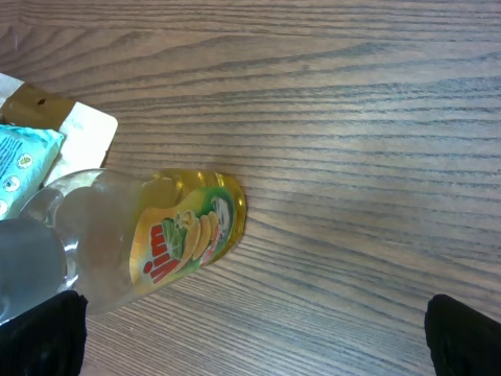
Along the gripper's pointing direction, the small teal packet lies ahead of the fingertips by eighteen centimetres.
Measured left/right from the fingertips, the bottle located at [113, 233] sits six centimetres to the left.
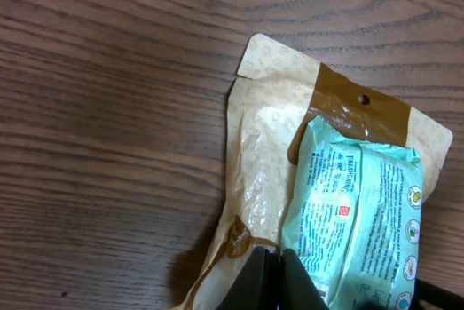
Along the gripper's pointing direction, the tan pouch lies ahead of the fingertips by nine centimetres.
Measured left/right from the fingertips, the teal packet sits four centimetres to the right.
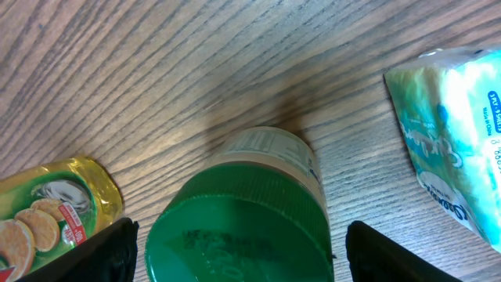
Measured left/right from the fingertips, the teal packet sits seven centimetres to the right.
